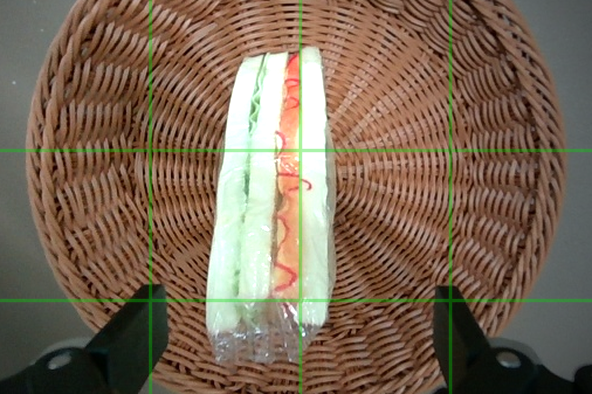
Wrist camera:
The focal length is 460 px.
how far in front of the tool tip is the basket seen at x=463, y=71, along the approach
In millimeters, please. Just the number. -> 125
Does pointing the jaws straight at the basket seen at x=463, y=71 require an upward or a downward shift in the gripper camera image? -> up
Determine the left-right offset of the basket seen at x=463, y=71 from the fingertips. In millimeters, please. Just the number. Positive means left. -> -89
